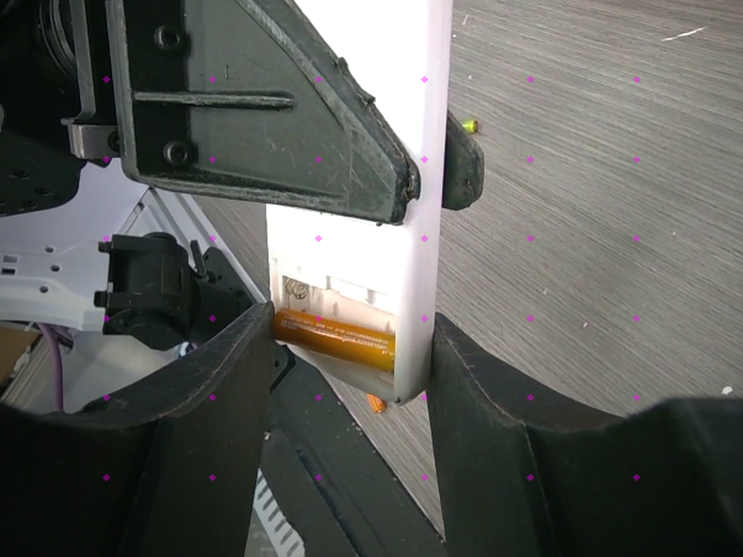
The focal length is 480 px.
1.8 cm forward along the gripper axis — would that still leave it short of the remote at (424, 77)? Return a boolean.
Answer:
false
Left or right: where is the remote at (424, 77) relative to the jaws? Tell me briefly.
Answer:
That's right.
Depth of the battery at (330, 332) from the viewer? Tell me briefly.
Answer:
The battery at (330, 332) sits about 12.4 cm away.
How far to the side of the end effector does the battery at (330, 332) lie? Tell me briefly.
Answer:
0.4 cm to the left or so.
